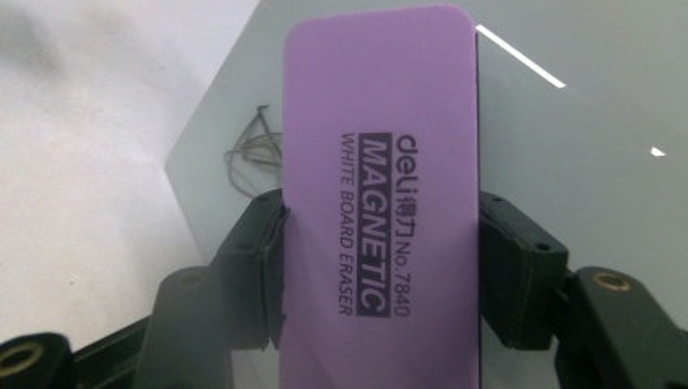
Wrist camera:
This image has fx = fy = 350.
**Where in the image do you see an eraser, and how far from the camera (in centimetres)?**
(380, 201), 8 cm

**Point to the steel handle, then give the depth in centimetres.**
I can't tell, because I don't see any steel handle.

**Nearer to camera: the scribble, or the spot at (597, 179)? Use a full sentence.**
Of the spot at (597, 179) and the scribble, the one nearer the lens is the spot at (597, 179).

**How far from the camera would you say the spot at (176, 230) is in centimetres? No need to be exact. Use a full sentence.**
By my estimate, the spot at (176, 230) is 19 cm from the camera.

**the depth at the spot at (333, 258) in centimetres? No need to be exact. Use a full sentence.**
Looking through the camera, the spot at (333, 258) is about 8 cm away.

